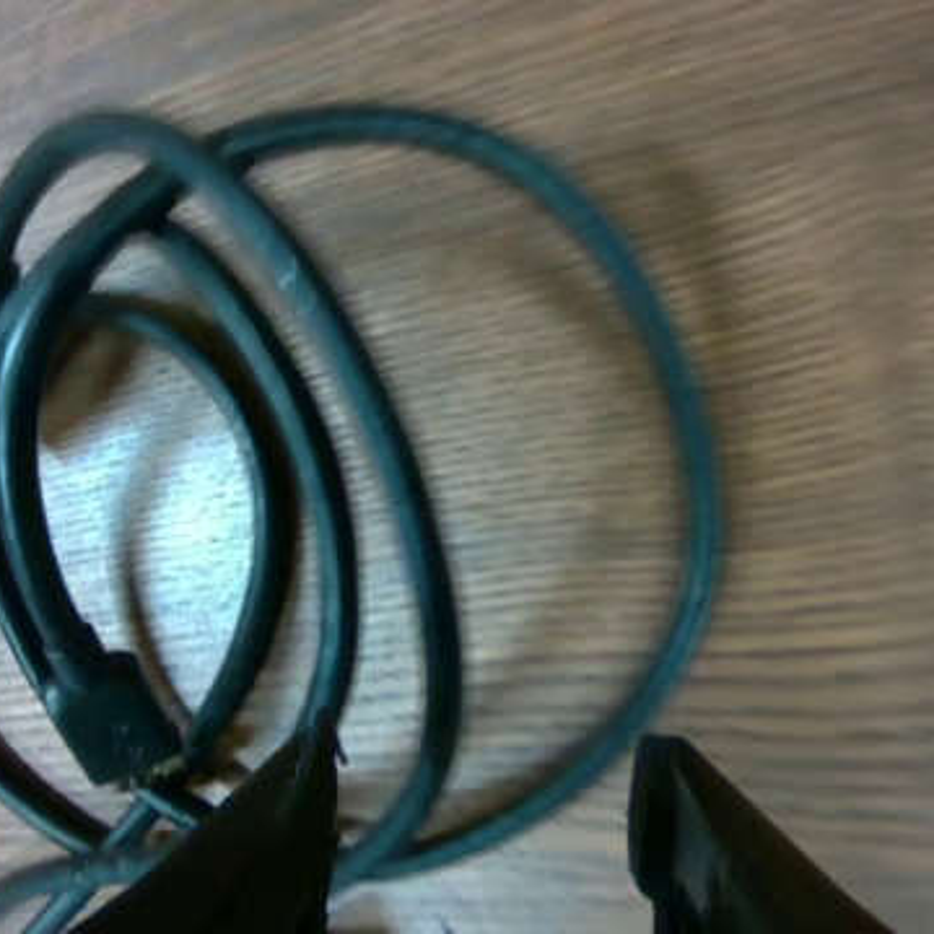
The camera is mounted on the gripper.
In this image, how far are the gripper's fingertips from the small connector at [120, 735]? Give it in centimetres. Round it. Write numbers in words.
eight centimetres
